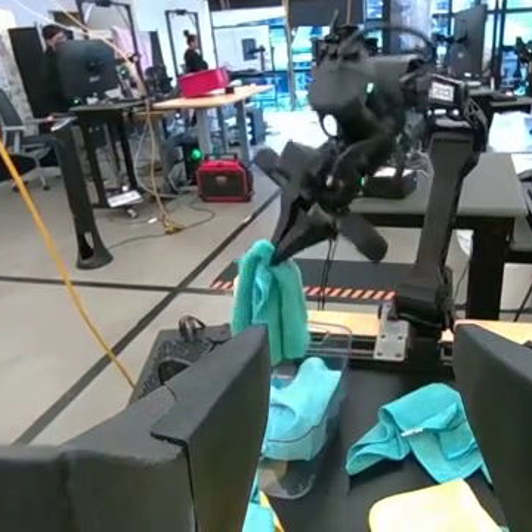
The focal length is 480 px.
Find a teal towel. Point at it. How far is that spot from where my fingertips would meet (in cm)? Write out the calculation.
Where the fingertips would meet: at (363, 354), depth ≈ 11.0 cm
Teal towel: at (272, 302), depth ≈ 54.6 cm
Forward = object depth − fingertip depth = 54.6 − 11.0 = 43.6 cm
Right of the fingertips ≈ -6.3 cm
Down from the fingertips ≈ 1.6 cm
Distance = √(forward² + right² + down²) = √(43.6² + (-6.3)² + 1.6²) = 44.1 cm
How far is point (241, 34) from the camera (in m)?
5.585
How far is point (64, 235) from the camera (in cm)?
435.1
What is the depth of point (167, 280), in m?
3.399
